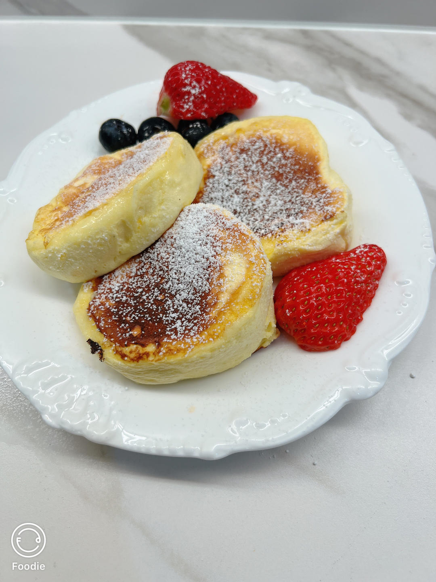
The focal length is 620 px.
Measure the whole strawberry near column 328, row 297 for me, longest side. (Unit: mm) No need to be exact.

50 mm

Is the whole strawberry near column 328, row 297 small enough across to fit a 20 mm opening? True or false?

False

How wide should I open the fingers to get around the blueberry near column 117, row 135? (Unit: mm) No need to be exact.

18 mm

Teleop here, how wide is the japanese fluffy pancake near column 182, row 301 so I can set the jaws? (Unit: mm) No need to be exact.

77 mm

